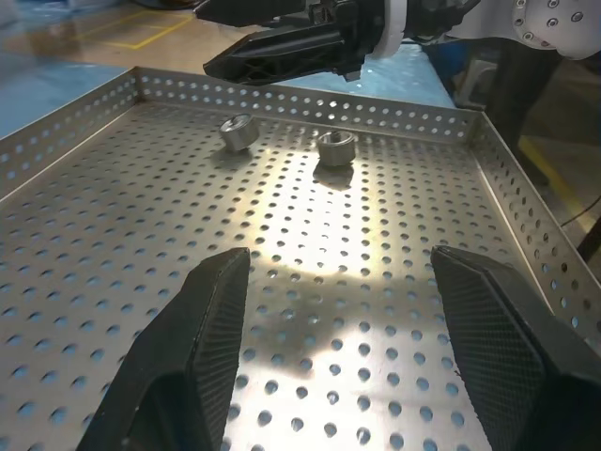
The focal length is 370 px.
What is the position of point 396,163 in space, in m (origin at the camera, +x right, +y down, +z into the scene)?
(0.096, -0.067, 0.376)

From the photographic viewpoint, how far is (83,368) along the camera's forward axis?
18.1cm

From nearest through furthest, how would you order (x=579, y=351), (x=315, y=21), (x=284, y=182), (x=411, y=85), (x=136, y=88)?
1. (x=579, y=351)
2. (x=315, y=21)
3. (x=284, y=182)
4. (x=136, y=88)
5. (x=411, y=85)

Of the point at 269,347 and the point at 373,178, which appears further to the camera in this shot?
the point at 373,178

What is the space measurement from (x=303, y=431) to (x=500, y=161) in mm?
303

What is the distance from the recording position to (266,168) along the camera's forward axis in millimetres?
344

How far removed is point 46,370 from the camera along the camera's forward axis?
17.9 cm

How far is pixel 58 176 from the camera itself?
0.309m

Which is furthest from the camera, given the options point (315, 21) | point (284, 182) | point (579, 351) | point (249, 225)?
point (284, 182)

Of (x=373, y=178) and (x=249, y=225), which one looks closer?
(x=249, y=225)

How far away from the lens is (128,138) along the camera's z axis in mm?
370

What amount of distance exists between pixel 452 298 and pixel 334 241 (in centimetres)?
17.8

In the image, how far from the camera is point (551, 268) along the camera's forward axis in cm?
24.6

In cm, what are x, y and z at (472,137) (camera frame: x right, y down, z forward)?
(19.3, -10.4, 41.5)

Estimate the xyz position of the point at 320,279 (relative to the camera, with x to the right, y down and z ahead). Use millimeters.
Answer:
(12, 33, 241)

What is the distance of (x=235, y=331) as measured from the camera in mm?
88

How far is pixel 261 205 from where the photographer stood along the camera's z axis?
0.979 feet

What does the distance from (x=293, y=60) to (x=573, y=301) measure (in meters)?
0.218

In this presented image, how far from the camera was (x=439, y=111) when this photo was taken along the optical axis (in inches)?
16.19

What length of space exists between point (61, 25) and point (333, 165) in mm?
707

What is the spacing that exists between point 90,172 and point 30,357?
0.183 m

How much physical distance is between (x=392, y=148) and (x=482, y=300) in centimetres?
34.4

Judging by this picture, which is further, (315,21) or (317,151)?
(317,151)
